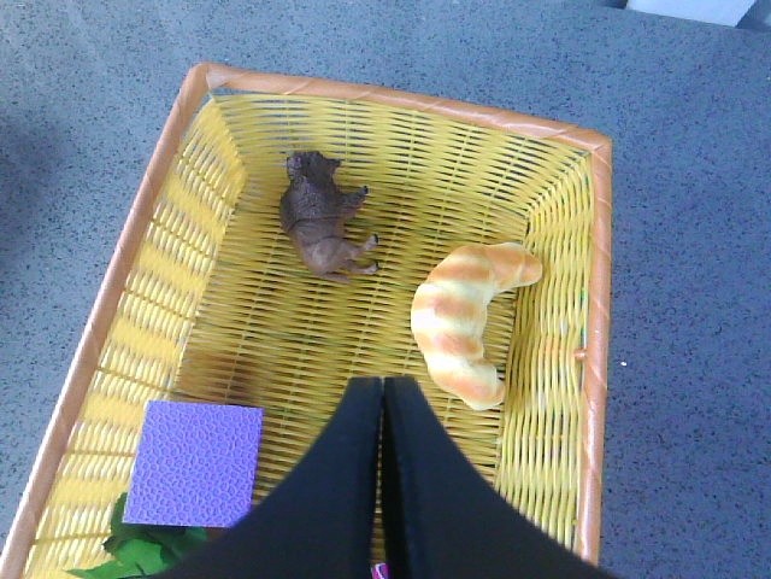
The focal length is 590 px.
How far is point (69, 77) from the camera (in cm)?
47.2
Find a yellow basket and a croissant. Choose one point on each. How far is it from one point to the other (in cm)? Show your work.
Yellow basket: at (210, 313), depth ≈ 39.7 cm
Croissant: at (448, 319), depth ≈ 36.6 cm
Offset across the image ≈ 15.6 cm
Depth offset = 39.7 - 36.6 = 3.1 cm
Total distance = √(offset across the image² + depth offset²) = √(15.6² + 3.1²) = 15.9 cm
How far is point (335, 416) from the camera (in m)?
0.094
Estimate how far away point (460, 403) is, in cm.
38.5
